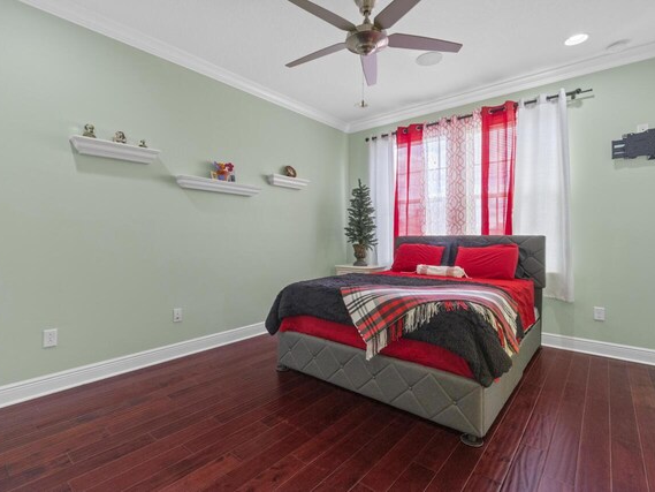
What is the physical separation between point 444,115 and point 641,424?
11.6ft

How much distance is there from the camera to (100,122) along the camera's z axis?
8.49 feet

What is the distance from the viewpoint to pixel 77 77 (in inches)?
97.4

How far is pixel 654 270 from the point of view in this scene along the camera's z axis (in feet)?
9.92

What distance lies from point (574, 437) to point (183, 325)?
121 inches

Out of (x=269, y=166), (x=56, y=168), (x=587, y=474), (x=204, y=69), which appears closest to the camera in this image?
(x=587, y=474)

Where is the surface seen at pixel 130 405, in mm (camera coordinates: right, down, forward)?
(-1333, 1072, 2180)

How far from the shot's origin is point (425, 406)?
1.93m

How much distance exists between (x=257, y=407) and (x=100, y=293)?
159 cm

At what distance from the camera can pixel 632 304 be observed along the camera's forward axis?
3117 millimetres

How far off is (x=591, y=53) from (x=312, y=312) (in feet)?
11.6

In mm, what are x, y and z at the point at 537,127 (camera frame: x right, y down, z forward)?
(2200, -1250, 3550)

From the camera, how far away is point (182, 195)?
3134 millimetres

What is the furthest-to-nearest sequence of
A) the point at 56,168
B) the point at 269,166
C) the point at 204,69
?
the point at 269,166 → the point at 204,69 → the point at 56,168

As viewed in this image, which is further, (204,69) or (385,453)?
(204,69)

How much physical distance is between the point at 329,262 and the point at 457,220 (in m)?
1.85

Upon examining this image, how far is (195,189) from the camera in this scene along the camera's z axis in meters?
3.21

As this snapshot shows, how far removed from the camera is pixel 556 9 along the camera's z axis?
2.56 m

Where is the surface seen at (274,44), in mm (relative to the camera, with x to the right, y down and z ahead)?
(-483, -1820, 2959)

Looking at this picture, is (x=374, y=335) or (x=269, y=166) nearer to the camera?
(x=374, y=335)

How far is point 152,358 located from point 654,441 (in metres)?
3.50

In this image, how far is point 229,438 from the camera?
1822 millimetres

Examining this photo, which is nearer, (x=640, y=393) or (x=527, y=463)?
(x=527, y=463)
